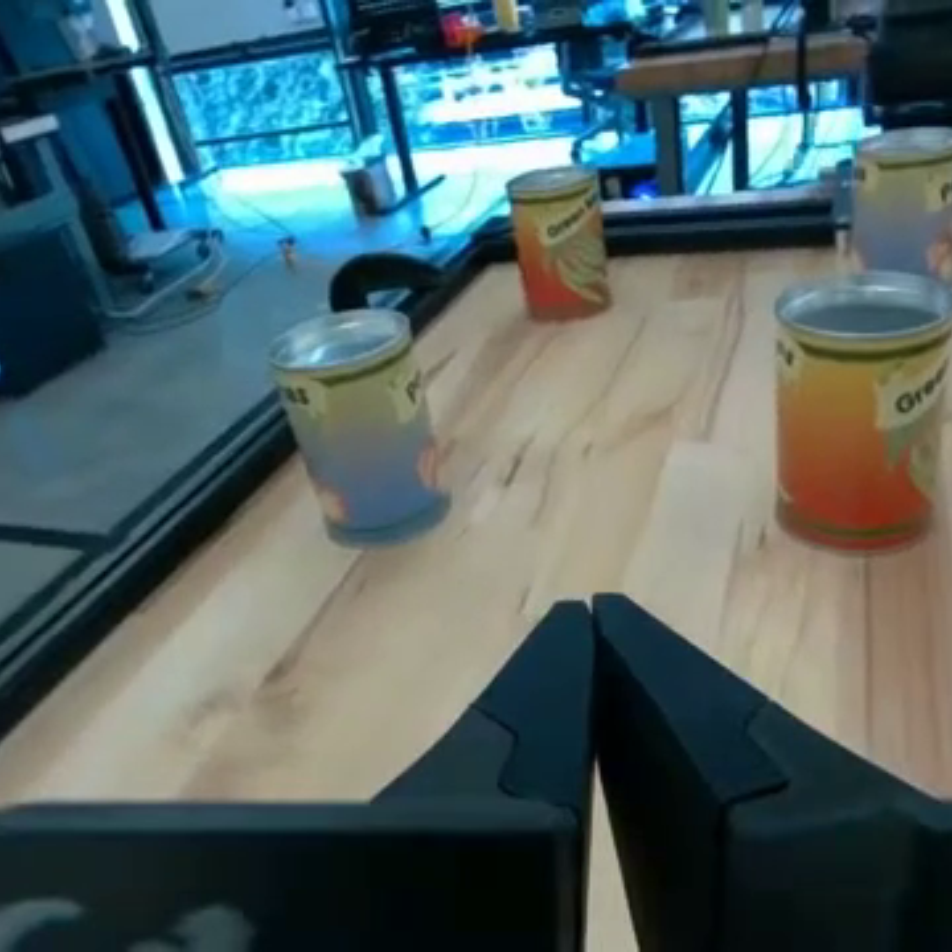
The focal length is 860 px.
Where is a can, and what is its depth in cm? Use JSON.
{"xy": [863, 321], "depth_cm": 32.1}
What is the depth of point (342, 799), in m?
0.293
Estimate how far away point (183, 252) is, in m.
3.966
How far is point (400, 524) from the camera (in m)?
0.419
